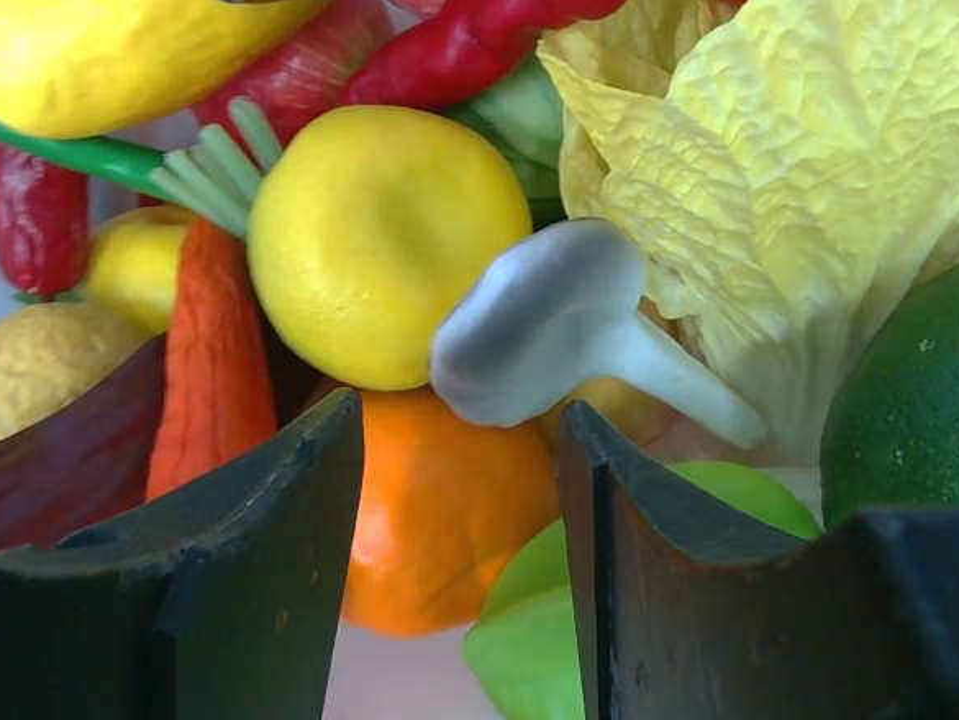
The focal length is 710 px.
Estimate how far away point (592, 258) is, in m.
0.145
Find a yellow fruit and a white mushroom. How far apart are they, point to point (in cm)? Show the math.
Yellow fruit: pixel (364, 236), depth ≈ 16.0 cm
White mushroom: pixel (545, 327), depth ≈ 15.0 cm
Gap in the image plane ≈ 4.5 cm
Depth gap = 16.0 − 15.0 = 1.0 cm
Distance = √(gap in the image plane² + depth gap²) = √(4.5² + 1.0²) = 4.6 cm
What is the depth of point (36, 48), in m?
0.168
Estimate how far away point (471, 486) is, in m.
0.185
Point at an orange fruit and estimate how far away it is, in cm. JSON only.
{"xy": [446, 505], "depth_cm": 17.9}
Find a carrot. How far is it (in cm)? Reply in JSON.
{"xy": [212, 360], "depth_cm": 18.6}
